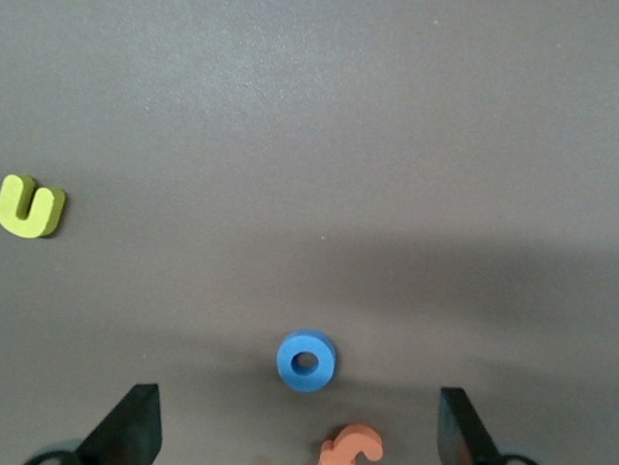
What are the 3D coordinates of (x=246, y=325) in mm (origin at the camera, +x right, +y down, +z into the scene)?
(-27, 41, 211)

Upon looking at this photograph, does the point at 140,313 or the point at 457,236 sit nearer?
the point at 457,236

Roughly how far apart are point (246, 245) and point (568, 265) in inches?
5.29

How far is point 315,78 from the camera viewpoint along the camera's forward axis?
193 mm

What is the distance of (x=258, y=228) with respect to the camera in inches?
8.04

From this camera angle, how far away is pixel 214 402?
0.715 feet

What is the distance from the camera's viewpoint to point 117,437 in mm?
124

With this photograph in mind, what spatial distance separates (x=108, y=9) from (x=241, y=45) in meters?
0.058

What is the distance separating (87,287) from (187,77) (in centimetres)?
10.2

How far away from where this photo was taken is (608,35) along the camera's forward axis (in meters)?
0.176

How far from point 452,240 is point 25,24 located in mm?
201

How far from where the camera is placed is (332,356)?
0.663 feet

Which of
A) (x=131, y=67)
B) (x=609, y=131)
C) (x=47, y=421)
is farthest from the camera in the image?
(x=47, y=421)

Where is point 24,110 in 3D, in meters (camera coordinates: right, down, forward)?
(-0.122, -0.052, 0.210)

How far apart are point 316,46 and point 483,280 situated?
11.7 cm

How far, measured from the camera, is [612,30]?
0.576 feet

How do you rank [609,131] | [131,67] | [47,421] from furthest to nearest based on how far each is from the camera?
[47,421]
[131,67]
[609,131]

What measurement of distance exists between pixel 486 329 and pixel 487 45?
0.116 meters

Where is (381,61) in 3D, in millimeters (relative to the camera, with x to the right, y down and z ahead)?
(29, -69, 189)

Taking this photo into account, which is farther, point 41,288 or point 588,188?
point 41,288

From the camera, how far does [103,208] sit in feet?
0.693

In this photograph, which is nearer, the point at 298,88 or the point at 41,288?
the point at 298,88

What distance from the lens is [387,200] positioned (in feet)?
0.643
